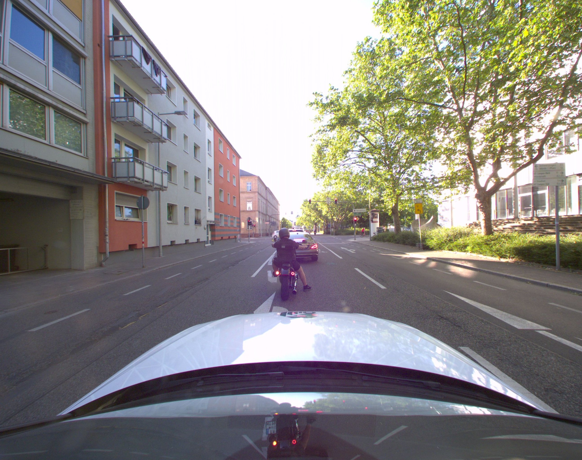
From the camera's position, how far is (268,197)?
64830 millimetres

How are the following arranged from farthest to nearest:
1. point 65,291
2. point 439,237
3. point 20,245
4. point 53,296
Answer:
point 439,237
point 20,245
point 65,291
point 53,296

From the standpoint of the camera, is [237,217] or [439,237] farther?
[237,217]

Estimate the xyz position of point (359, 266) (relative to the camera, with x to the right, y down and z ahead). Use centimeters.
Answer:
(263, 151, 888)

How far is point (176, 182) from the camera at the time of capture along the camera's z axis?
15404 mm

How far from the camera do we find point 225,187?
25.8 meters

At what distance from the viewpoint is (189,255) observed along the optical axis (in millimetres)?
14171

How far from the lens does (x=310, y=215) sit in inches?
2981

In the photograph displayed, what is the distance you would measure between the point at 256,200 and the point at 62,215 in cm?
4000

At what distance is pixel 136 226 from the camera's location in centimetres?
1149

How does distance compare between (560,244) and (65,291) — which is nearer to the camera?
(65,291)

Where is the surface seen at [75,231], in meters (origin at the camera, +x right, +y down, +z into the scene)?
(-9.00, 0.13, 8.93)

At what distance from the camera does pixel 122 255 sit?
10.7 metres

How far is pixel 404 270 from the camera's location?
7966mm

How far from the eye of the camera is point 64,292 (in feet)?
20.1

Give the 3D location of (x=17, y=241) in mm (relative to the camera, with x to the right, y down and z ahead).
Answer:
(-11590, 534, 9103)

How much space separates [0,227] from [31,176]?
14.7 feet

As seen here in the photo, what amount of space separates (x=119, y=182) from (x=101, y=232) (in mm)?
2402

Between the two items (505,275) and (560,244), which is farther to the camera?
(560,244)

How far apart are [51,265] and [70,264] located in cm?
75

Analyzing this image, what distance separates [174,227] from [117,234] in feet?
15.5

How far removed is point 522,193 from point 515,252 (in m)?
18.7

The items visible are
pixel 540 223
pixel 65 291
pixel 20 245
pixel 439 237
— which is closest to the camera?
pixel 65 291
